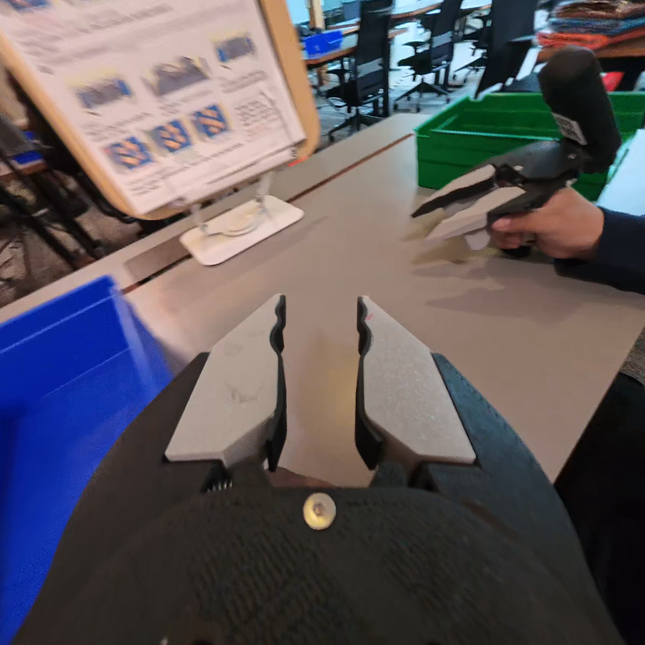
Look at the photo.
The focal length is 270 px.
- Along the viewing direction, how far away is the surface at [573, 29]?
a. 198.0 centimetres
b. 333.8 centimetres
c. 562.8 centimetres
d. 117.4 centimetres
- d. 117.4 centimetres
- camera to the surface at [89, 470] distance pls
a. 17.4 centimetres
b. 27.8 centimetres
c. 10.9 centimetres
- b. 27.8 centimetres
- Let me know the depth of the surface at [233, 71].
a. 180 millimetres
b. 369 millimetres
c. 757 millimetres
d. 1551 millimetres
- b. 369 millimetres
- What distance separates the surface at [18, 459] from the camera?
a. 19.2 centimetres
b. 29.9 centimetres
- b. 29.9 centimetres
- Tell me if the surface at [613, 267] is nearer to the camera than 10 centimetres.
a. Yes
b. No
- b. No
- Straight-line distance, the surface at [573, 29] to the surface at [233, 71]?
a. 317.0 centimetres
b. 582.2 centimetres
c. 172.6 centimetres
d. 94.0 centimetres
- c. 172.6 centimetres
